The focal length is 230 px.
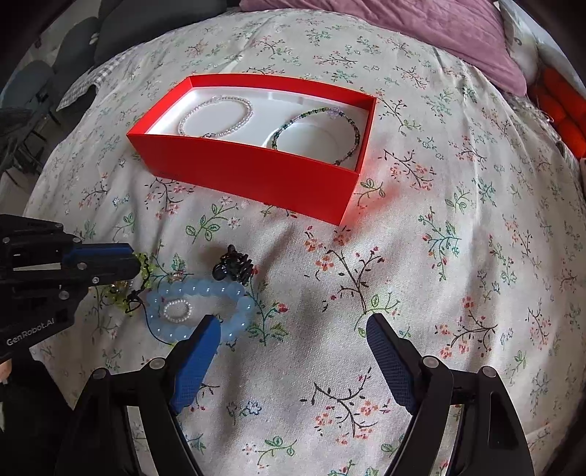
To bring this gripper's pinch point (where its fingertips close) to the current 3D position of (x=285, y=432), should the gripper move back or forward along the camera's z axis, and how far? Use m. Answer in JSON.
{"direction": "back", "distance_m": 0.022}

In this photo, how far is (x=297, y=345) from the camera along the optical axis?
0.13 metres

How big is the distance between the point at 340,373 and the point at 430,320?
7.2 cm

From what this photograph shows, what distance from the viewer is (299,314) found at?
0.447 ft

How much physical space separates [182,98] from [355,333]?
0.24 meters

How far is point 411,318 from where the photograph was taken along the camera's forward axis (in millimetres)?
133

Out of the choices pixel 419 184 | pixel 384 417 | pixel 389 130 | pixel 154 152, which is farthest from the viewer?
pixel 389 130

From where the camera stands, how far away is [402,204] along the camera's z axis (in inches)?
6.18

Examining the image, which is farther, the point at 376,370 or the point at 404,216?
the point at 404,216

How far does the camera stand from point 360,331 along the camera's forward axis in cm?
13.1

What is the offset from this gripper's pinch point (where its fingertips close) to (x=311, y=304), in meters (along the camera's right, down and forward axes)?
(0.010, -0.007, 0.009)

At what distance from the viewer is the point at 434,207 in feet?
0.51

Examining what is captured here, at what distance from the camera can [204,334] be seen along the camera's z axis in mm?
92

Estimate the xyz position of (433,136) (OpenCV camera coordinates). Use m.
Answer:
(0.151, -0.131, 0.184)

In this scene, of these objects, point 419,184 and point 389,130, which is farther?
point 389,130

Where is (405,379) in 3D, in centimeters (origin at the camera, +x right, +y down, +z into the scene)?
(3.9, 4.3, 6.5)

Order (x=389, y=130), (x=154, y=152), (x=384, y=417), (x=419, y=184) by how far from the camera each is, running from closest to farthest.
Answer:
(x=384, y=417), (x=154, y=152), (x=419, y=184), (x=389, y=130)

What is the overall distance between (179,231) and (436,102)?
333 millimetres

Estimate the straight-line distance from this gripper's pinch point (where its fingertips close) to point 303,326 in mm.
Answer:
8

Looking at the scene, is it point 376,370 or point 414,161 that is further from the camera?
point 414,161

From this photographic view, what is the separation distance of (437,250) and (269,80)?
191 millimetres

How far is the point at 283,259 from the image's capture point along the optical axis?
14.8 centimetres

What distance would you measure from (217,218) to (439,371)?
0.527 feet

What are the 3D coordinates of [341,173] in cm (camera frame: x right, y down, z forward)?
(2.4, -4.3, 10.7)

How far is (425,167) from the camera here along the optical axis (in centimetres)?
17.1

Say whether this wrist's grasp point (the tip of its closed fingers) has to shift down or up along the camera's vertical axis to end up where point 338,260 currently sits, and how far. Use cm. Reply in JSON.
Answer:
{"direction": "up", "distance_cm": 3.4}

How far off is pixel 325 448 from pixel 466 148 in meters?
0.31
